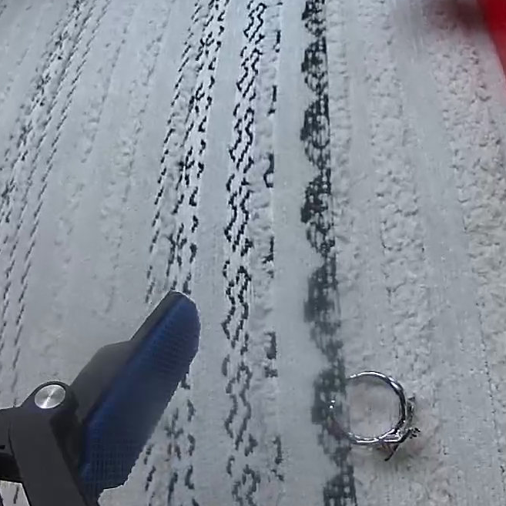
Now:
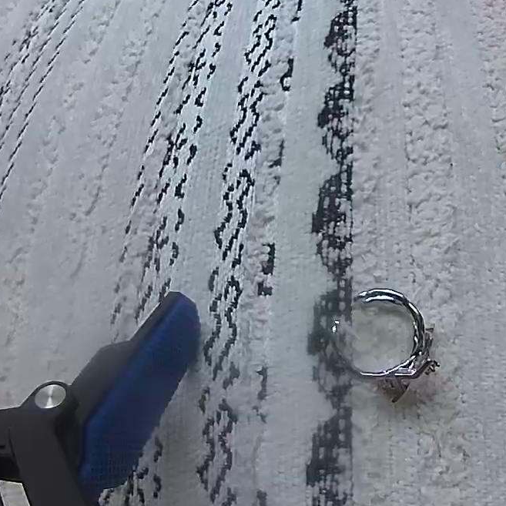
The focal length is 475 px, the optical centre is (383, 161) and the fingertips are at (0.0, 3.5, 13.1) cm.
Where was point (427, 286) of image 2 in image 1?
[407, 360]
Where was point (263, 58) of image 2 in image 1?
[246, 155]
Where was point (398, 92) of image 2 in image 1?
[371, 181]
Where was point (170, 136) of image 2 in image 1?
[171, 236]
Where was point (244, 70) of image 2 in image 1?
[230, 168]
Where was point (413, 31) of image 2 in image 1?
[382, 116]
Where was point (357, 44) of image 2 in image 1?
[331, 135]
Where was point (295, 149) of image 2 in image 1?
[283, 244]
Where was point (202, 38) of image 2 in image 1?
[188, 135]
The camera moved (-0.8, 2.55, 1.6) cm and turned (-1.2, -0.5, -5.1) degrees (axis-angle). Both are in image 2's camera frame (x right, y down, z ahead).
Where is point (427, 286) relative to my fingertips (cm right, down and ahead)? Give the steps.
Same point in image 1: (407, 360)
Lens distortion: too large to triangulate
Depth ≈ 12.0 cm
Right of the camera = (x − centre x) × depth / focal length = (427 − 383) × 12.0 / 475 = 1.1 cm
Down from the camera = (y − centre y) × depth / focal length = (286 − 161) × 12.0 / 475 = 3.2 cm
Offset = (right, down, depth) − fingertips = (1.1, 3.2, 12.0) − (0.0, 3.5, 13.1) = (1.1, -0.3, -1.1) cm
If I closed now, would that point be between the fingertips? yes
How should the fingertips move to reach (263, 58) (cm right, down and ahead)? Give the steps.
Same point in image 1: (246, 155)
Lens distortion: small
Corrected for the turn = (246, 155) rotated by (1.2, 0.5, 5.1) degrees = (252, 133)
Disparity in y = 133 − 58 = 75 px
Pixels from centre = 133 − 161 = -28 px
Depth = (focal length × move down − pixels from centre × move ahead) / disparity = (475 × 2.55 − (-28) × 1.6) / 75 = (1211.25 − (-44.8)) / 75 = 1256.05 / 75 = 16.7 cm
Right of the camera ≈ -4.4 cm
Down from the camera ≈ -3.8 cm
Offset = (right, down, depth) − fingertips = (-4.4, -3.8, 16.7) − (0.0, 3.5, 13.1) = (-4.4, -7.3, 3.6) cm
If I closed now, would that point be between the fingertips? no
